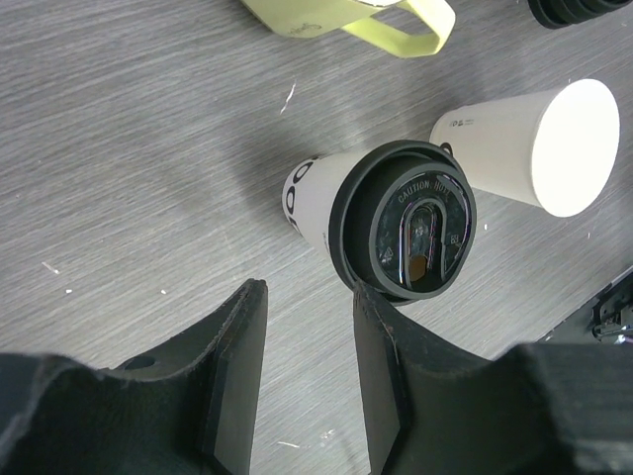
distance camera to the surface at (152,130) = 24cm
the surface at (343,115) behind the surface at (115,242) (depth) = 5cm
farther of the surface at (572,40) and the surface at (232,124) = the surface at (572,40)
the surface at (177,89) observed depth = 24cm
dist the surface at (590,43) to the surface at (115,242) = 48cm
